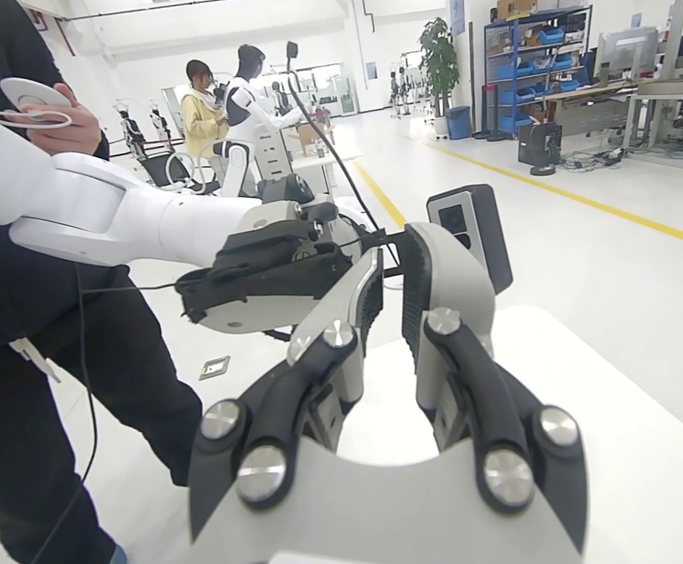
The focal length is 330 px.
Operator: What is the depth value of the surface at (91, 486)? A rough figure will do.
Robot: 141 cm
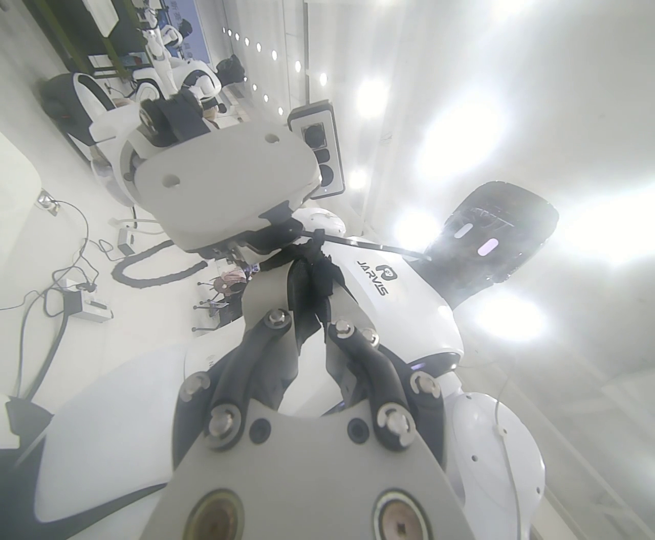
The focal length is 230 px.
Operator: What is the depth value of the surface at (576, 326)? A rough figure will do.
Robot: 272 cm
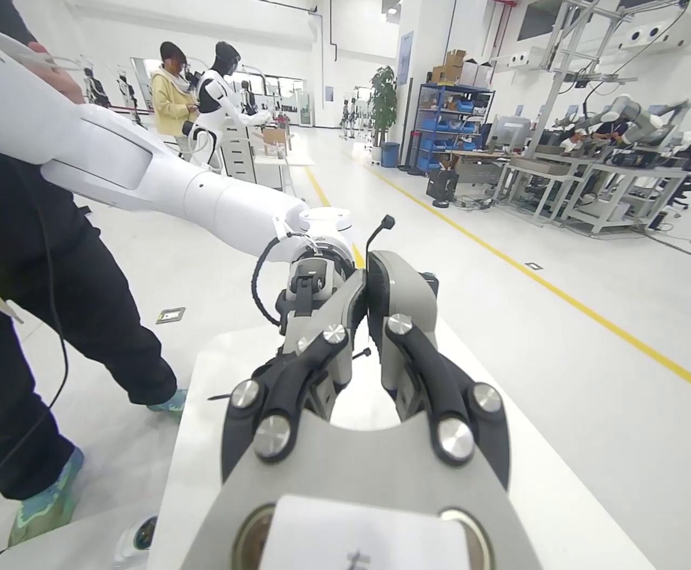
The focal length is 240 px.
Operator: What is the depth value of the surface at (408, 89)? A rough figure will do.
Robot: 466 cm
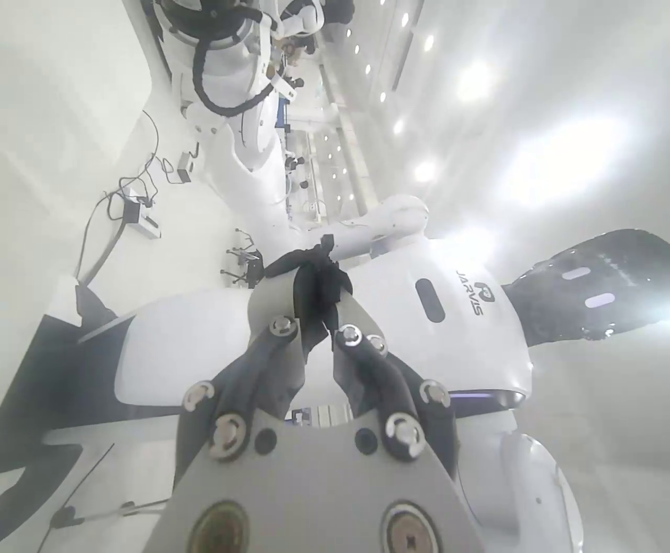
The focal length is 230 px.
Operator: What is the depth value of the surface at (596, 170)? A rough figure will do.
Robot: 257 cm
